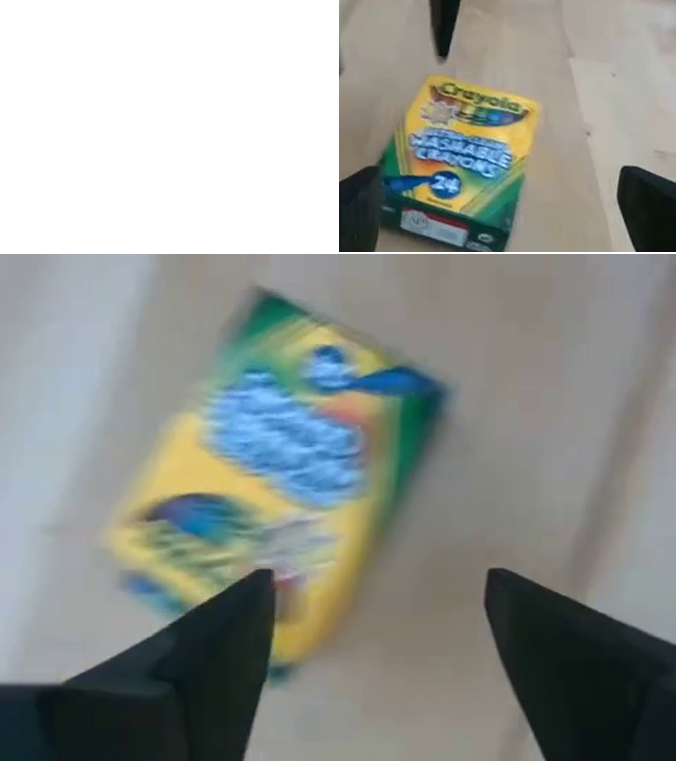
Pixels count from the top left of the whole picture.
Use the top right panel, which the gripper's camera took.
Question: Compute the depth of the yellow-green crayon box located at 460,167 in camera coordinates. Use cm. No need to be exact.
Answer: 20

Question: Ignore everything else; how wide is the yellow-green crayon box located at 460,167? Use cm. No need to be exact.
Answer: 7

